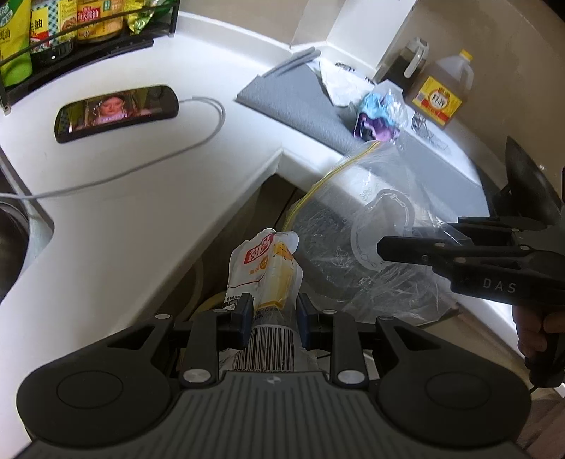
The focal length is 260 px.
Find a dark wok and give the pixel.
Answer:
(530, 183)

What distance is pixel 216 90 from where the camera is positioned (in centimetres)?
34.2

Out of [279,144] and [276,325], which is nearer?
[276,325]

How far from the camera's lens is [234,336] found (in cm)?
9.5

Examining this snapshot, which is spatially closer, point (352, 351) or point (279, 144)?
point (352, 351)

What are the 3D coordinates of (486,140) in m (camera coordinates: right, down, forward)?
(0.674, -0.307, 0.602)

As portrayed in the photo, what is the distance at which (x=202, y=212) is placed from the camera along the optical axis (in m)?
0.233

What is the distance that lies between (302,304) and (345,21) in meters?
0.677

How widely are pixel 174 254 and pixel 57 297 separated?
4.40 inches

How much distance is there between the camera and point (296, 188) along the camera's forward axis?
1.194ft

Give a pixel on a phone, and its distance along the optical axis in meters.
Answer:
[117,110], 0.252 meters

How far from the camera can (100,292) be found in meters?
0.167

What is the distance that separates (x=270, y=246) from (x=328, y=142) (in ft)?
0.704

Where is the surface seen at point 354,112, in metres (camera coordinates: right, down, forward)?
(0.139, -0.222, 0.421)

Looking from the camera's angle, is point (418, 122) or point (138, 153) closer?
point (138, 153)

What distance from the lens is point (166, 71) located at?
0.341 meters

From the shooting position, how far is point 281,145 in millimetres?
316

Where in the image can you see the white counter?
(123, 219)

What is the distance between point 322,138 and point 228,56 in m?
0.285

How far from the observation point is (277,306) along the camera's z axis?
0.440 ft
